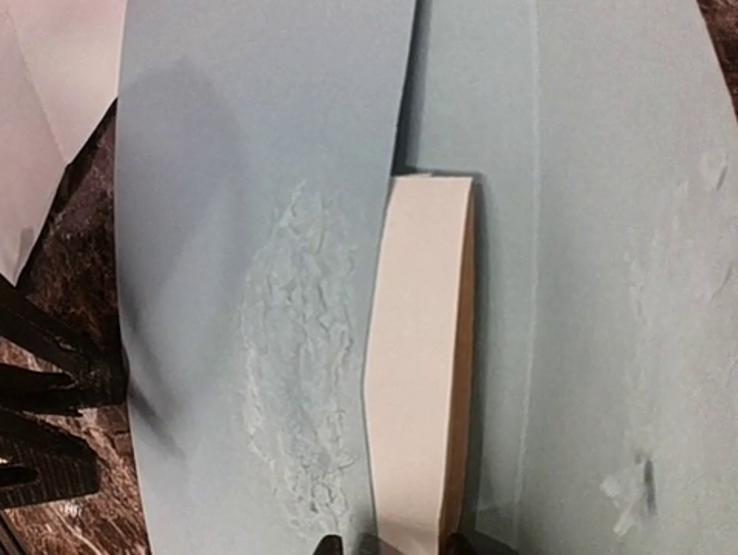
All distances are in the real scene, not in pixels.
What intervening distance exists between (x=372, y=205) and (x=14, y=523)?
25.8 centimetres

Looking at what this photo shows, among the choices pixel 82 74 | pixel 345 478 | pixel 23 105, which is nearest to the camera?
pixel 345 478

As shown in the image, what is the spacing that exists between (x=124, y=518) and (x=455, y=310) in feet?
0.452

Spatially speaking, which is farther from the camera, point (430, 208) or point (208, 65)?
point (208, 65)

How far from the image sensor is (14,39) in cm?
16.7

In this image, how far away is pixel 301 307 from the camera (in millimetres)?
99

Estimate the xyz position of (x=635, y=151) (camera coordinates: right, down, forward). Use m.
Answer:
(0.041, -0.020, 0.073)

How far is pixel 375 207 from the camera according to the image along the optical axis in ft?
0.300

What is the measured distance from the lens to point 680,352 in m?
0.072

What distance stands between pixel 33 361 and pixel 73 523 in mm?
66

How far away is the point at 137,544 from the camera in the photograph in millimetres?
148

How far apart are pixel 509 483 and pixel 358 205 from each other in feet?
0.185

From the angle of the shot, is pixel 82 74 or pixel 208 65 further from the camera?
pixel 82 74

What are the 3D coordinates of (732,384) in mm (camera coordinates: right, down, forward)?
(57, 17, 68)

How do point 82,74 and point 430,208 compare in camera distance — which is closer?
point 430,208

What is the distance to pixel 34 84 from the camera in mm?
157

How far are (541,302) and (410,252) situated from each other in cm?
2.3

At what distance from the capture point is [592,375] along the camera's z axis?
7.9cm

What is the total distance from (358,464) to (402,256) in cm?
4.0

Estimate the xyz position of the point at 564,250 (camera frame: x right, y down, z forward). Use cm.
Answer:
(3.1, -0.4, 8.0)

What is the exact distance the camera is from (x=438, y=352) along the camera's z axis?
8.5 centimetres

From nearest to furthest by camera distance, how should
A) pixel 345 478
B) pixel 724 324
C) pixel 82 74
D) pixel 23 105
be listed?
pixel 724 324 < pixel 345 478 < pixel 82 74 < pixel 23 105

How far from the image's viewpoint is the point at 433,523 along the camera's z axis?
0.088 meters
